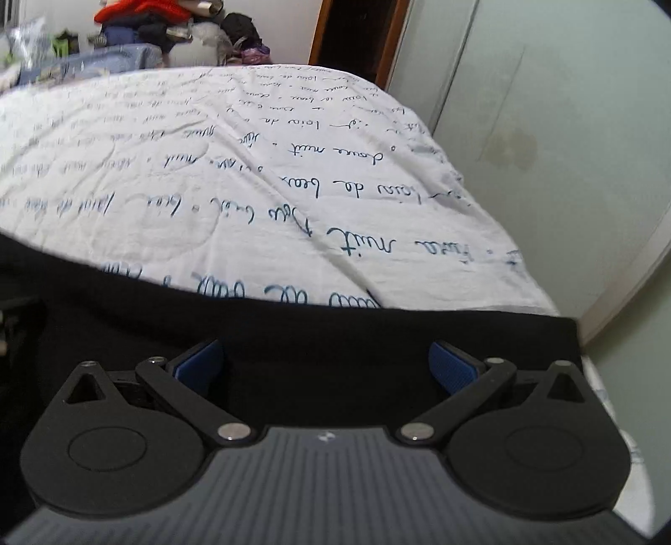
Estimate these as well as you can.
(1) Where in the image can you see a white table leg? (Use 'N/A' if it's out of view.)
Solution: N/A
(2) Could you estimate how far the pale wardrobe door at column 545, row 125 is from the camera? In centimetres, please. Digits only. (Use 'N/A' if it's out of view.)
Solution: 42.3
